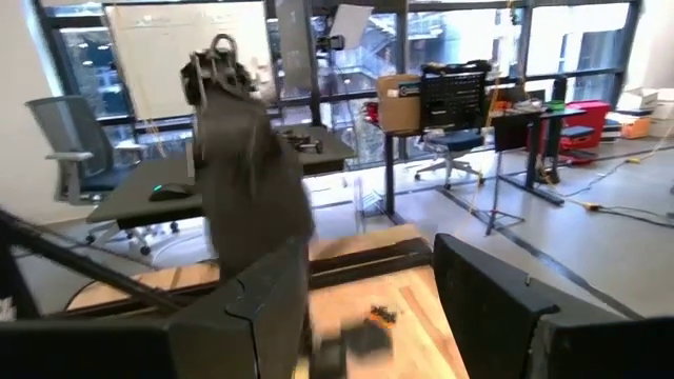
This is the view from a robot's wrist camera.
The picture puts the surface at (283, 355) at a depth of 0.08 m.
Seen from the camera, the surface at (161, 182) lies at a depth of 1.14 m.
Going straight from the surface at (283, 355) to the surface at (413, 61) covers 3.92 m.
The straight-line distance between the surface at (422, 26) and the surface at (651, 200) is 2.62 m.
The distance separating the surface at (502, 217) and the surface at (383, 94) is roughly 1.41 m.
Measured from the camera, the surface at (422, 26) is 3.57 m away.
Looking through the camera, the surface at (413, 61) is about 3.65 m away.
Looking at the surface at (651, 200) and the surface at (383, 94), the one further back is the surface at (651, 200).
